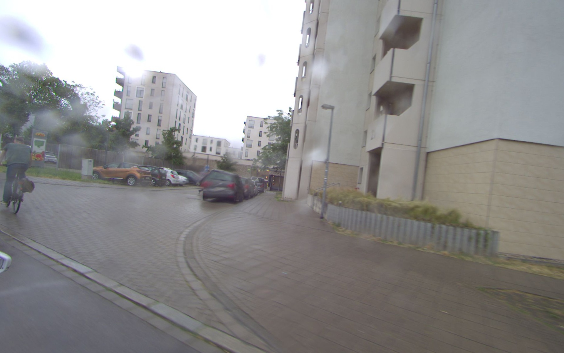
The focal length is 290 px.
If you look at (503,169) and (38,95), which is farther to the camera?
(38,95)

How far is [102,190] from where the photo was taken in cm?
1430

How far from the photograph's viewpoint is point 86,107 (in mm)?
44055

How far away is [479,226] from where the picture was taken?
8442mm

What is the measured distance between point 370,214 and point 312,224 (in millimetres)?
2161

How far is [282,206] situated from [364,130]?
30.3 ft

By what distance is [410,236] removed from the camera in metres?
8.53

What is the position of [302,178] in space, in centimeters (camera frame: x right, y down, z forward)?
(145, -43, 2174)

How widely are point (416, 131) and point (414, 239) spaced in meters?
5.24

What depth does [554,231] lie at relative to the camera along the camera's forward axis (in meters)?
8.09

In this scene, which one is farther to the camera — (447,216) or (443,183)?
(443,183)

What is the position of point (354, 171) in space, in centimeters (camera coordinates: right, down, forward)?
(538, -90, 2175)

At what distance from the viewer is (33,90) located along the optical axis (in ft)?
205

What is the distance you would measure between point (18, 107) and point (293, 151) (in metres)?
18.2

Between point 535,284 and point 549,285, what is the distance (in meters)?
0.24

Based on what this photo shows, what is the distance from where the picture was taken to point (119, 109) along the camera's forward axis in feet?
218

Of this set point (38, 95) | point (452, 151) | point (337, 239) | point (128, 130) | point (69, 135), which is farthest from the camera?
point (38, 95)

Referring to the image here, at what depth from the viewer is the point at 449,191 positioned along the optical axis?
33.4 feet

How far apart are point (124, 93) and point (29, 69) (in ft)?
69.7

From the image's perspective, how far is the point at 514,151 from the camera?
810 centimetres

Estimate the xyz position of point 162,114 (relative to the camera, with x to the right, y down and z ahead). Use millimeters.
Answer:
(-27651, -15334, 66264)

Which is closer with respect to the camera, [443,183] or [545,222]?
[545,222]

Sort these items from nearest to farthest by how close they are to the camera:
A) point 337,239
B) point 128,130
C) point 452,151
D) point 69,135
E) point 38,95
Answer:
1. point 337,239
2. point 452,151
3. point 128,130
4. point 69,135
5. point 38,95
